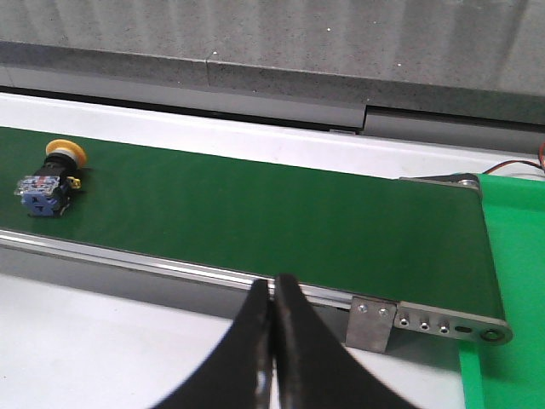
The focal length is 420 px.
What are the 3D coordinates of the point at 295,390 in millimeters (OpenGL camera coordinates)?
(4, -31, -67)

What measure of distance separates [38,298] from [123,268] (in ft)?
0.344

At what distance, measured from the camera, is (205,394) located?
63 millimetres

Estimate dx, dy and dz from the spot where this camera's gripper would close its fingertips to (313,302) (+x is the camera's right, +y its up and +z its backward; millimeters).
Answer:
(32, -55, -221)

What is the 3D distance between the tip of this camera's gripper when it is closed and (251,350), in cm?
4.0

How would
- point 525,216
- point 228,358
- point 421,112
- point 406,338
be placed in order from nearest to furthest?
point 228,358 < point 406,338 < point 525,216 < point 421,112

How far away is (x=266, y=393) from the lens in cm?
6.4

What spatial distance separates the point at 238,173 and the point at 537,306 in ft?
1.013

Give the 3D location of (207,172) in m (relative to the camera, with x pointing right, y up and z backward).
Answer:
(-0.065, 0.023, -0.435)

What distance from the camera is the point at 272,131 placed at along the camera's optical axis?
0.622 meters

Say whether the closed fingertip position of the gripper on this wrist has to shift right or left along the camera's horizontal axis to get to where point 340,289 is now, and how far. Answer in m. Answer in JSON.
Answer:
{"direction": "right", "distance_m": 0.052}

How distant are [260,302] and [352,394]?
36 millimetres

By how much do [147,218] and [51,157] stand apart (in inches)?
4.52

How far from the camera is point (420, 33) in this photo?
2.154 feet

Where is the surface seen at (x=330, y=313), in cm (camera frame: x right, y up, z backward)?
(5.0, -9.7, -34.3)

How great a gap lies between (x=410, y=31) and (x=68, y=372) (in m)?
0.644

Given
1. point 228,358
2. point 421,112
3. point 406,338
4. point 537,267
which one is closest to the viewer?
point 228,358

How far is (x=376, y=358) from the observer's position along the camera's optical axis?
0.356 metres

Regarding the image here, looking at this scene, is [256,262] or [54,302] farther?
[54,302]

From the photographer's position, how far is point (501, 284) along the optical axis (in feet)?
1.343

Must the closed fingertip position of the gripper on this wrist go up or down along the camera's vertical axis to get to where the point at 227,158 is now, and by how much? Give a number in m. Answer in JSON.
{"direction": "up", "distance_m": 0.070}

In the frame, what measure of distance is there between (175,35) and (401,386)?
1.848 ft

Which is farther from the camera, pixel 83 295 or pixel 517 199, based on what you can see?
pixel 517 199

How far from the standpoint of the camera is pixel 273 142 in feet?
1.975

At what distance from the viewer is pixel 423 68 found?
56.3cm

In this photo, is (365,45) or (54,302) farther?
(365,45)

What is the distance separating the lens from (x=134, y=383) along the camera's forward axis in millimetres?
342
